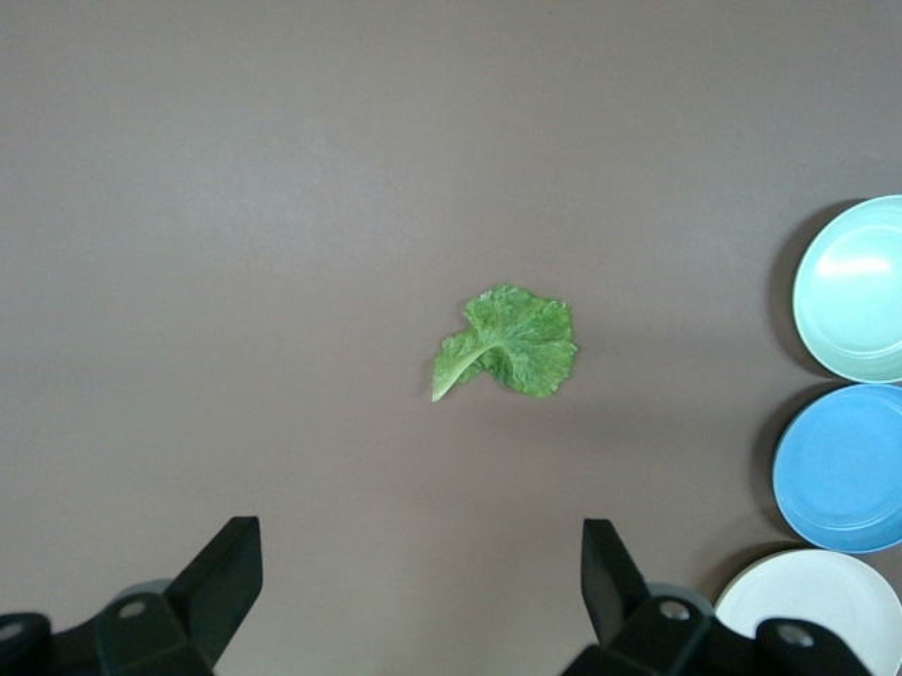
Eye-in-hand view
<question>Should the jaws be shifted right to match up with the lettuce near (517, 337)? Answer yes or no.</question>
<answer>yes</answer>
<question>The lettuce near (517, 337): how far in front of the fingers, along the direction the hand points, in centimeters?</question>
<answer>42.9</answer>
